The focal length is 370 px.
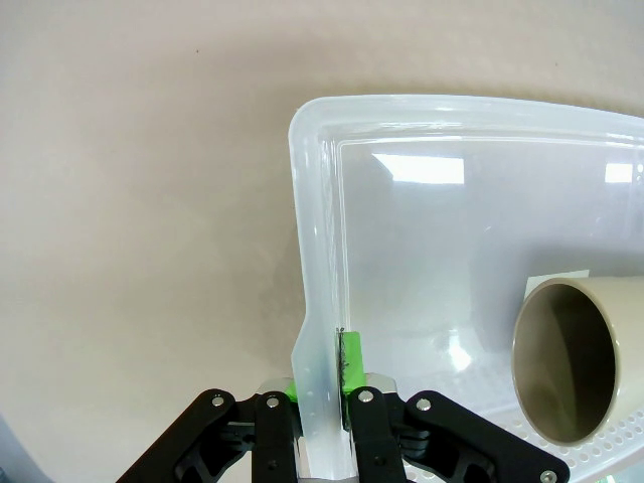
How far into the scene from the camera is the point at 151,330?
203 mm

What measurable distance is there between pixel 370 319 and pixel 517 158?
0.109 m

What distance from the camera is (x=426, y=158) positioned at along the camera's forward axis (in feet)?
0.506

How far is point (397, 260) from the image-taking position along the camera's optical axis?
0.170 meters

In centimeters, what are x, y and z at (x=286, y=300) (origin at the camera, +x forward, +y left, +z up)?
(19.3, 1.9, -2.9)

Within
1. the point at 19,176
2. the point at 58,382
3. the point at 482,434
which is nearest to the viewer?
the point at 482,434

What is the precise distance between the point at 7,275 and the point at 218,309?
0.562 feet

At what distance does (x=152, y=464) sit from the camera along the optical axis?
7.2cm

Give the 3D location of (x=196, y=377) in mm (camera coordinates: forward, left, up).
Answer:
(216, 80, -84)

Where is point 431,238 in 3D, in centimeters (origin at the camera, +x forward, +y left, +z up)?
(16.6, -5.1, 0.4)

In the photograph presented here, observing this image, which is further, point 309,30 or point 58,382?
point 58,382

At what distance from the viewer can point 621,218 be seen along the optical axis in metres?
0.165

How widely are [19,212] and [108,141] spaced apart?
9.1 centimetres

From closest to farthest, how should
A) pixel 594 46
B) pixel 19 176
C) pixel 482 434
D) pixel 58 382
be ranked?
1. pixel 482 434
2. pixel 594 46
3. pixel 19 176
4. pixel 58 382

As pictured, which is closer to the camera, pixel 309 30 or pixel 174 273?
pixel 309 30

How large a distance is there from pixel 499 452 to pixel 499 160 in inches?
5.12

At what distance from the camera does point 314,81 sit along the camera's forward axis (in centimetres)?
15.3

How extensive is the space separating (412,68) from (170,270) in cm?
16.0

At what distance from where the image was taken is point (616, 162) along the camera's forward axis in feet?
0.504

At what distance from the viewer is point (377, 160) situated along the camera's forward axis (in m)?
0.154

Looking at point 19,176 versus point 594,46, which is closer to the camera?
point 594,46

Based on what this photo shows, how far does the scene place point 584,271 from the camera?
174 mm

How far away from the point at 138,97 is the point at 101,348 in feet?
0.544
